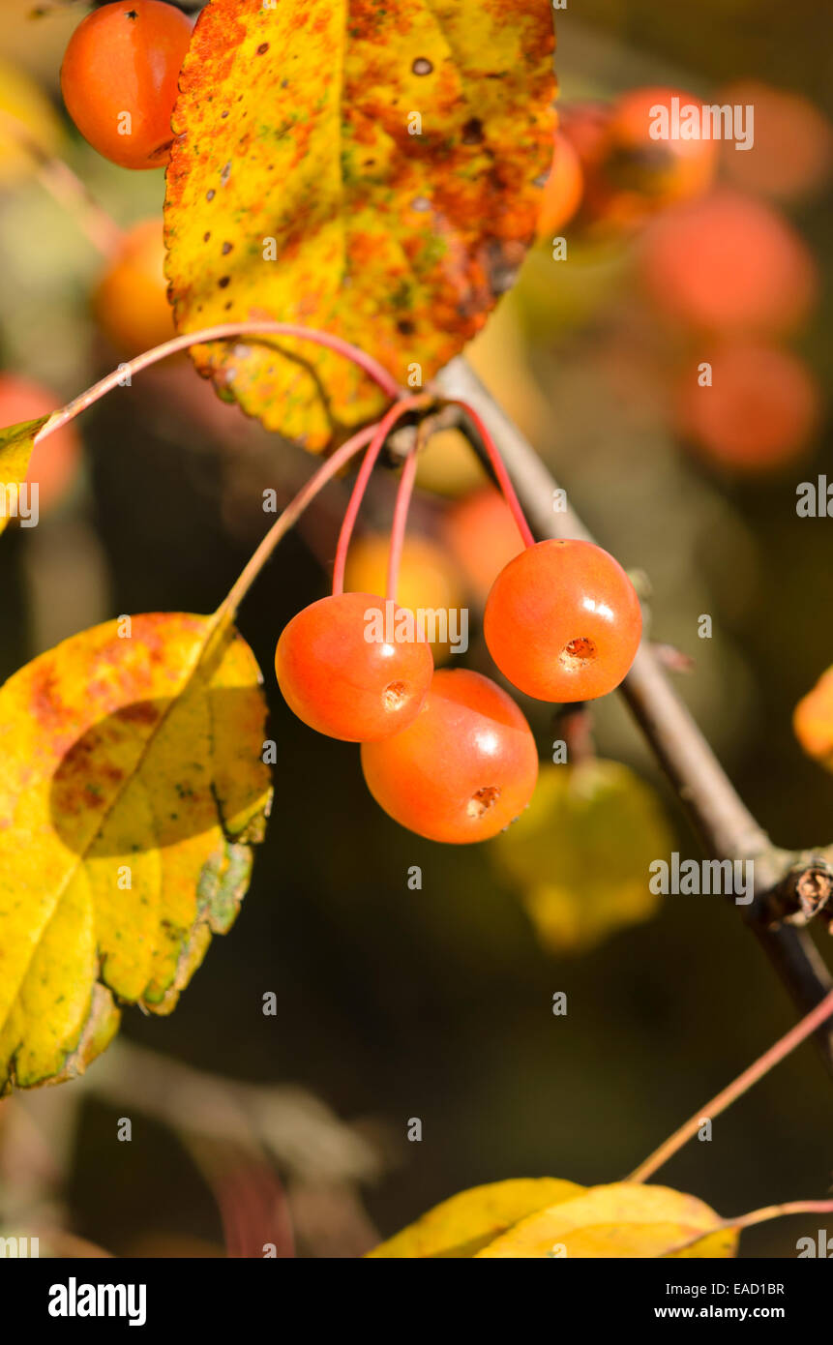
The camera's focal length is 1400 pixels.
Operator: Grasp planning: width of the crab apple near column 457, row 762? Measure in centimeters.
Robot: 1.3 centimeters
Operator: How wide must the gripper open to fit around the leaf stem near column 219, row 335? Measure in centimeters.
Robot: 0.1 centimeters
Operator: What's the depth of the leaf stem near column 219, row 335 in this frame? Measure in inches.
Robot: 4.4 inches
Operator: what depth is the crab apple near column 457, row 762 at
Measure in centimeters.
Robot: 10.6 centimeters
